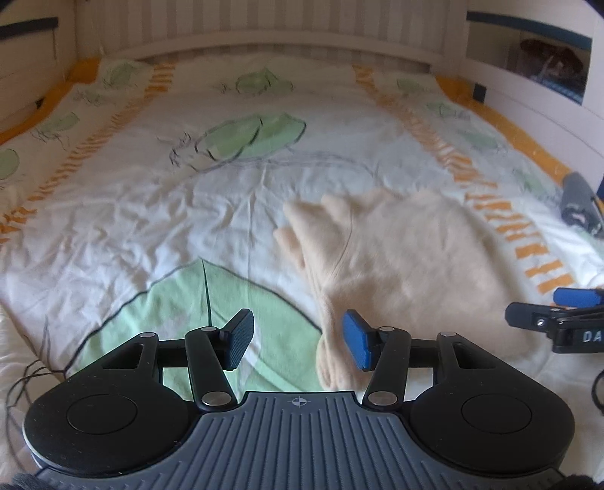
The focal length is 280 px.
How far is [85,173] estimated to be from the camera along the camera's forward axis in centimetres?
41.4

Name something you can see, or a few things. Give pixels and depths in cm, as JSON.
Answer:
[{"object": "bedspread", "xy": [159, 210], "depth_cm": 32.7}]

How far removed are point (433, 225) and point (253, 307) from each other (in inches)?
7.41

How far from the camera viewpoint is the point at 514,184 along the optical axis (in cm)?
43.0

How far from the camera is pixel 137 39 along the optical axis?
817 millimetres

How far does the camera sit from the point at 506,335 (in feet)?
0.57

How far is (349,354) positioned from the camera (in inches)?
6.14

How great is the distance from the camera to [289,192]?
369 millimetres

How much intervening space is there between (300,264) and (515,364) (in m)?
0.22

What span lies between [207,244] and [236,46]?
3.558 feet

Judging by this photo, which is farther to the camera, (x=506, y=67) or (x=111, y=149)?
(x=506, y=67)

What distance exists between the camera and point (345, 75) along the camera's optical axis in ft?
3.18

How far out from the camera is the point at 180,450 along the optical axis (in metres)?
0.04

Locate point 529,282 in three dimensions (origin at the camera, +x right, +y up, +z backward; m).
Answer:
(0.277, -0.037, -0.252)

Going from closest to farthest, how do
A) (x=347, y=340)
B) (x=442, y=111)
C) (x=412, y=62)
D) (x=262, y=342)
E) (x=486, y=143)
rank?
(x=347, y=340) → (x=262, y=342) → (x=486, y=143) → (x=442, y=111) → (x=412, y=62)

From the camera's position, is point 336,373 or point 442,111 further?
point 442,111

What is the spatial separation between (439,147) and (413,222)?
396 mm

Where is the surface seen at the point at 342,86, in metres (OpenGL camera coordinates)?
(0.165, 0.617, -0.911)
